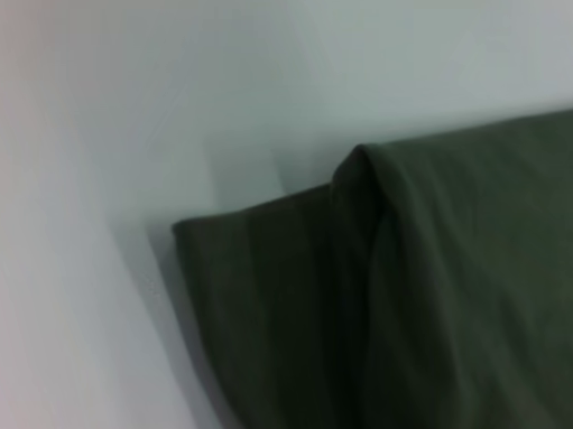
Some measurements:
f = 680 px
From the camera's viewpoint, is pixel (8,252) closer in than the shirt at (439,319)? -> Yes
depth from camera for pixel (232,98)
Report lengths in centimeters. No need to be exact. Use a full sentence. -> Along the camera's viewing axis, pixel (232,98) is 25 centimeters out.
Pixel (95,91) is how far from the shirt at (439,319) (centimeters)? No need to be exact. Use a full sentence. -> The distance of the shirt at (439,319) from pixel (95,91) is about 13 centimeters.
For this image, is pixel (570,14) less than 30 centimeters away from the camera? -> No
